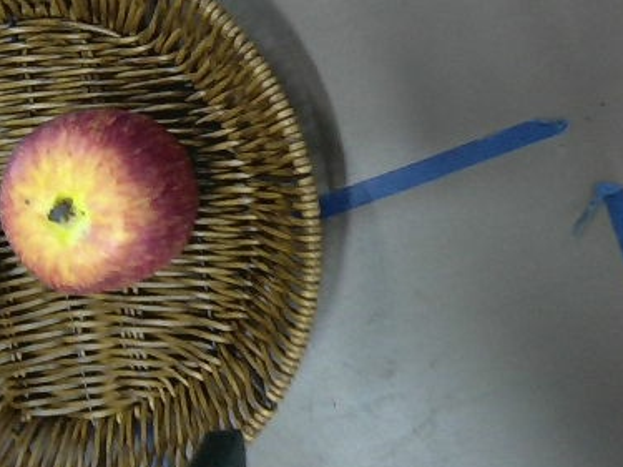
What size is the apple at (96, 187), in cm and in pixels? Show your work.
Real size: about 6.6 cm
Opposite edges: (86, 110), (110, 289)
Size in pixels = sqrt((110 - 86)^2 + (289 - 110)^2) = 181 px
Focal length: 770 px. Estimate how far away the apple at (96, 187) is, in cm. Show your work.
Depth = focal length * real size / size in pixels = 770 * 6.6 / 181 = 28.1 cm
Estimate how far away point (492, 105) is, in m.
0.33
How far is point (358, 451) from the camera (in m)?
0.35
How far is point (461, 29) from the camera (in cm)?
32.5
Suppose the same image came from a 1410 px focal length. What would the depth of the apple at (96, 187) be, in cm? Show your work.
Depth = focal length * real size / size in pixels = 1410 * 6.6 / 181 = 51.4 cm
